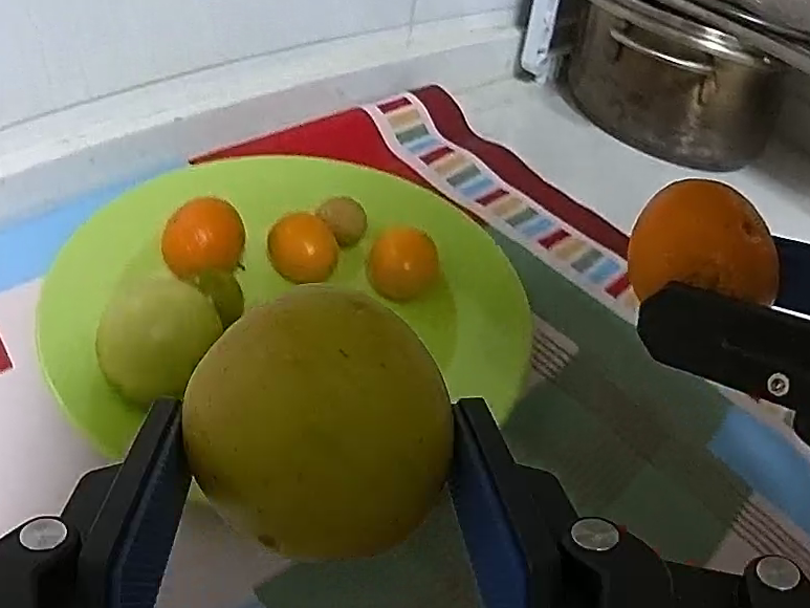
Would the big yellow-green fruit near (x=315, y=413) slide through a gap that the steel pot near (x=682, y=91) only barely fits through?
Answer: Yes
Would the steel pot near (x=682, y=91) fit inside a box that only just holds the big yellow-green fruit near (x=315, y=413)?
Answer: No
